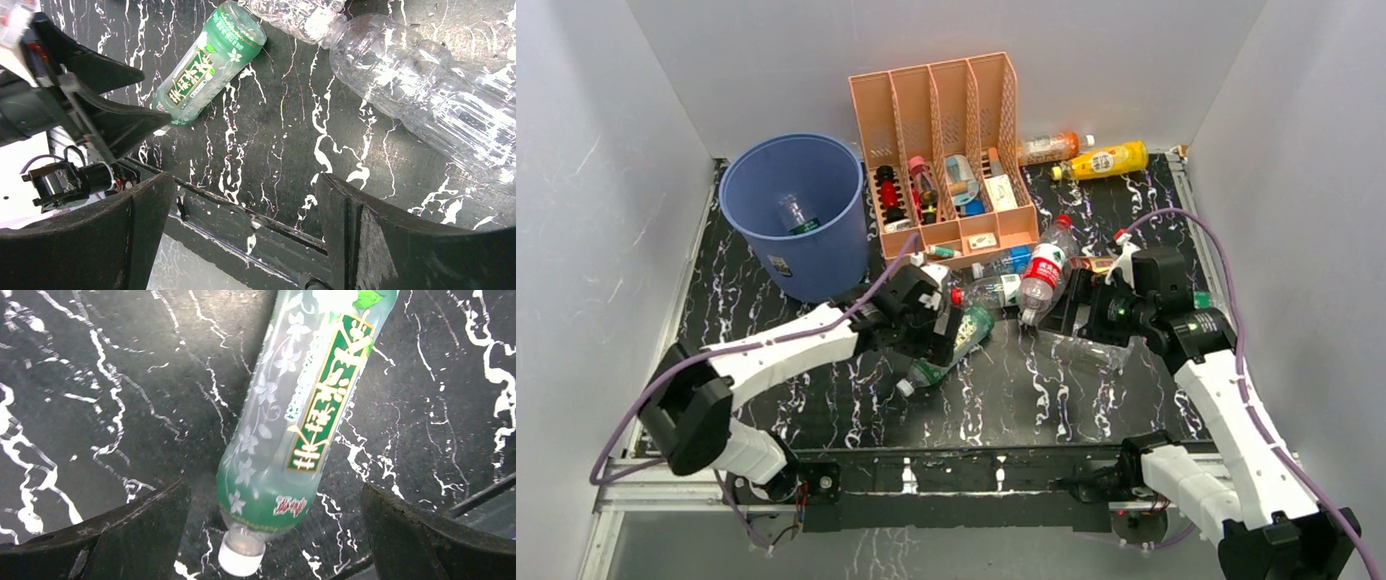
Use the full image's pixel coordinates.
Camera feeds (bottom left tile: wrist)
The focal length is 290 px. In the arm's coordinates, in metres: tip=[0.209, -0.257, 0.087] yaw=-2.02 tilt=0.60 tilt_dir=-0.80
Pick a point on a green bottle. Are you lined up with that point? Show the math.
Green bottle: at (300, 410)
Spot straight below the gripper: (270, 483)
Offset right in the image ≈ 0.015 m
Offset up in the image ≈ 0.040 m
Image right, in the arm's axes = (cos(yaw), sin(yaw)) = (cos(-2.02), sin(-2.02)) = (-0.434, -0.901)
Image up, in the arm's axes = (-sin(yaw), cos(yaw)) = (0.901, -0.434)
Move = offset right × image right + offset up × image up = 0.015 × (-0.434, -0.901) + 0.040 × (0.901, -0.434) = (0.030, -0.031) m
New position = tip + move = (0.209, -0.257) + (0.030, -0.031) = (0.239, -0.288) m
Length of the move = √(0.030² + (-0.031)²) = 0.043 m
Lined up (within 0.02 m)? 0.043 ≥ 0.02, so no
